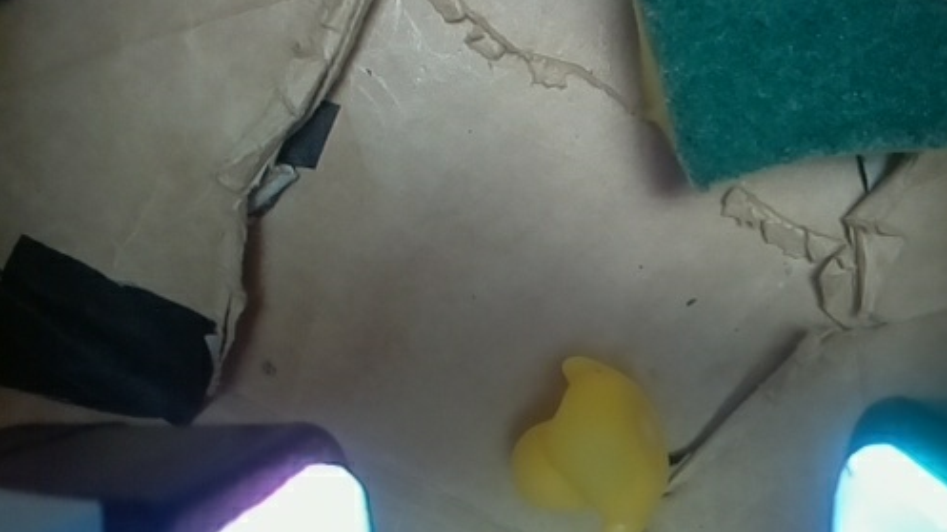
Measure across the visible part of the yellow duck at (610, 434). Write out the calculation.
Actual span ~ 2.8 cm
Endpoints: (565, 512), (639, 387)
Apparent span = sqrt((639 - 565)**2 + (512 - 387)**2) = 145 px
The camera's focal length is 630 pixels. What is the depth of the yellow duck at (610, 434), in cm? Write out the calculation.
Distance from the camera = focal length * actual span / apparent span = 630 * 2.8 / 145 = 12.2 cm
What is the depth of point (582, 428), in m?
0.113
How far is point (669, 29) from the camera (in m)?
0.094
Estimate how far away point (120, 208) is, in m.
0.118
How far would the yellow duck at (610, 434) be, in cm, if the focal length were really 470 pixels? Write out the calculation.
Distance from the camera = focal length * actual span / apparent span = 470 * 2.8 / 145 = 9.1 cm
